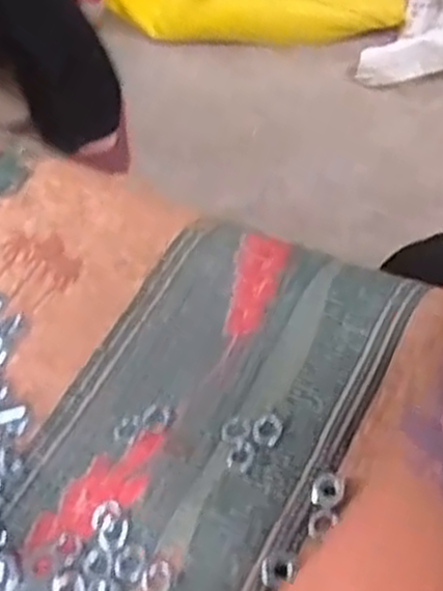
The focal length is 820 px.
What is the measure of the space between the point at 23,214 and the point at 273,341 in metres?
0.181

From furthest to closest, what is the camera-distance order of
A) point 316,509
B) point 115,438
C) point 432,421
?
1. point 115,438
2. point 316,509
3. point 432,421

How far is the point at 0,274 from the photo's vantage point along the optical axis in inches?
18.72

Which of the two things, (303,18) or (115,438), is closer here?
(115,438)

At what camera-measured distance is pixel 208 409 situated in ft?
1.307

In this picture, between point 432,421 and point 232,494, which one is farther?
point 232,494

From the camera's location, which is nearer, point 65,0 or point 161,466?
point 161,466

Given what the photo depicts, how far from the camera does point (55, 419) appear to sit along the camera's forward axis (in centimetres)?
41.3

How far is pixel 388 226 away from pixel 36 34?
0.550 metres

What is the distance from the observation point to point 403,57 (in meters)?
1.294

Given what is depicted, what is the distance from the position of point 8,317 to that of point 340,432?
7.51 inches

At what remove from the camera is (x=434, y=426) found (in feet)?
0.940

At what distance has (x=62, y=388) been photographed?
0.426 m

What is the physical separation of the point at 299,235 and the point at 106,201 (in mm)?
701

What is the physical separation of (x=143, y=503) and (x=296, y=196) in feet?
2.726

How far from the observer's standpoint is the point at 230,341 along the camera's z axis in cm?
41.9

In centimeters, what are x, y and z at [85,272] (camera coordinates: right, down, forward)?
(-7.5, -1.3, 46.3)

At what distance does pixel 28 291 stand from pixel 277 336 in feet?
0.474

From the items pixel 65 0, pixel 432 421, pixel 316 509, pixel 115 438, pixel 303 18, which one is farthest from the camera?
pixel 303 18

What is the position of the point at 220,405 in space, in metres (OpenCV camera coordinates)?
(0.000, 0.052, 0.398)

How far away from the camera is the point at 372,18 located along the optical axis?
1.390 metres

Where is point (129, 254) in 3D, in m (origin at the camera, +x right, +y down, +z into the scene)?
(-0.052, -0.023, 0.465)

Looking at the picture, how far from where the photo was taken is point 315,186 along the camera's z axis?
1164mm
